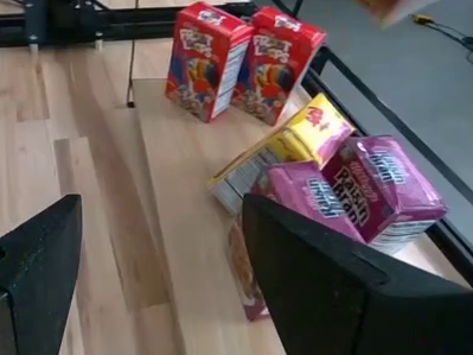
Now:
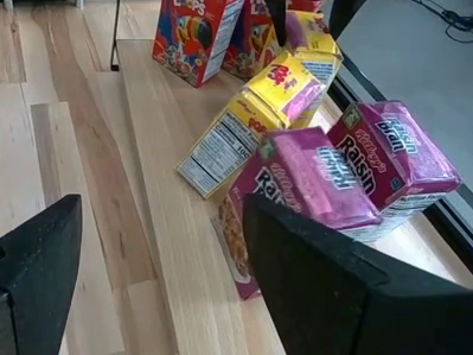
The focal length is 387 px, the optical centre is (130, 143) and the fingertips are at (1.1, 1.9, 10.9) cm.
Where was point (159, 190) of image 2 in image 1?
[172, 219]
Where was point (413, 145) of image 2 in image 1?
[401, 176]
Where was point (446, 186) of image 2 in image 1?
[434, 214]
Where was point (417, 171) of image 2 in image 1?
[405, 200]
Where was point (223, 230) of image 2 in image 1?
[232, 256]
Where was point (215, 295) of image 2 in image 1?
[223, 314]
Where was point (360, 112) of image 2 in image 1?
[353, 145]
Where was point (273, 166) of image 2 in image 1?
[269, 196]
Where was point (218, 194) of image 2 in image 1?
[228, 221]
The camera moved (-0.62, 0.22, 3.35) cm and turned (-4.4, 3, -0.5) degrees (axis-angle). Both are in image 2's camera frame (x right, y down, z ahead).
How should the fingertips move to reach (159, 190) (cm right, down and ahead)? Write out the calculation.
Same point in image 1: (172, 219)
Lens distortion: small
With the camera's turn undone = (172, 219) rotated by (4.4, -3, 0.5) degrees = (151, 189)
Parallax in x = 151 - 159 = -8 px, too small to triangulate
Depth by eye ≈ 35.2 cm
Right of the camera = (x - centre x) × depth / focal length = (159 - 130) × 35.2 / 387 = 2.6 cm
Down from the camera = (y - centre y) × depth / focal length = (190 - 143) × 35.2 / 387 = 4.3 cm
Offset = (right, down, depth) - fingertips = (2.6, 4.3, 35.2) - (1.1, 1.9, 10.9) = (1.5, 2.4, 24.3) cm
Would the fingertips close on that exact spot? no
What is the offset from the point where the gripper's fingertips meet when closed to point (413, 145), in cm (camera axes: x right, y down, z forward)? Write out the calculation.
Same point in image 1: (401, 176)
Lens distortion: small
With the camera's turn undone = (401, 176) rotated by (4.4, -3, 0.5) degrees = (371, 148)
Parallax in x = 371 - 413 = -42 px
Pixels from centre = 371 - 130 = 241 px
Depth = (focal length × move right - pixels from centre × move ahead) / parallax = (387 × (-0.62) - 241 × 3.35) / (-42) = (-239.94 - 807.35) / (-42) = -1047.29 / (-42) = 24.9 cm
Right of the camera ≈ 18.4 cm
Down from the camera ≈ 0.1 cm
Offset = (right, down, depth) - fingertips = (18.4, 0.1, 24.9) - (1.1, 1.9, 10.9) = (17.3, -1.8, 14.0) cm
Would the fingertips close on that exact spot? no
